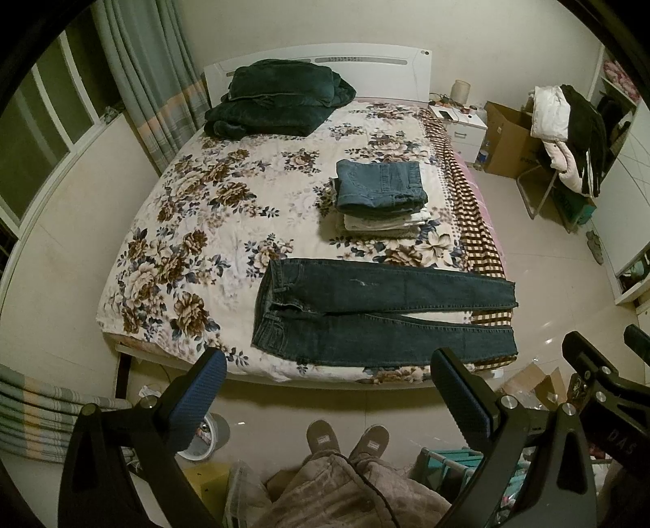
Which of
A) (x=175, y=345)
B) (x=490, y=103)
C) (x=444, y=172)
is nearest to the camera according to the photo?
(x=175, y=345)

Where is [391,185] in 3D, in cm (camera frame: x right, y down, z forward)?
(19.6, -28.2, 72.3)

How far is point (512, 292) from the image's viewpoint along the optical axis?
71.3cm

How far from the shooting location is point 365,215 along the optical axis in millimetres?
750

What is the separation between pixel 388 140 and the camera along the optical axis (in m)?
1.170

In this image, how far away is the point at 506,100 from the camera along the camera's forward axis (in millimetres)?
1360

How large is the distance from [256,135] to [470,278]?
131.6 centimetres

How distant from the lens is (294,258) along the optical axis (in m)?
0.810

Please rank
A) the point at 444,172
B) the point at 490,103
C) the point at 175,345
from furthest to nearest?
the point at 490,103, the point at 444,172, the point at 175,345

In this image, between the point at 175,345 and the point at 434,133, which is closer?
the point at 175,345

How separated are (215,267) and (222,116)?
988mm

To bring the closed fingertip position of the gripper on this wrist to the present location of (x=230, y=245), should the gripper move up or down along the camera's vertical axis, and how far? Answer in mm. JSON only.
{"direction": "up", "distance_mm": 147}

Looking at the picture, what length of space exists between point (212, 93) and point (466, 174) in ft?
6.549

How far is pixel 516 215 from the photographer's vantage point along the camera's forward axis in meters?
1.525

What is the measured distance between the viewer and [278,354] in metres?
0.694

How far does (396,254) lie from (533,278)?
4.090 ft

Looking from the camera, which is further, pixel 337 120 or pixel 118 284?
pixel 337 120

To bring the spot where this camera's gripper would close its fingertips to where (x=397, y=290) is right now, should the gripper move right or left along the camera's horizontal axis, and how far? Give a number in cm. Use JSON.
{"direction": "right", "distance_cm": 21.6}

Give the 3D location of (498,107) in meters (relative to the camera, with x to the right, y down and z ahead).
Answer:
(1.515, -1.501, 1.433)

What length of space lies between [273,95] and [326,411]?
1.708 meters

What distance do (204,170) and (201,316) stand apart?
2.658ft

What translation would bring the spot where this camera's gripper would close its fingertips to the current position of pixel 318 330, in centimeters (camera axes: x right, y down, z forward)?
(-2.7, 12.5, 59.0)

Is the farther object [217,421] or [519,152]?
[519,152]

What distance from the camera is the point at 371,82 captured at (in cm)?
142.9

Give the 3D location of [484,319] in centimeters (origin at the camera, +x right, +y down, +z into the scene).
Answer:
(51.4, 14.3, 69.7)

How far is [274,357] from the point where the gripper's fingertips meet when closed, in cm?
62.0

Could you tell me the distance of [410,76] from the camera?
4.428 feet
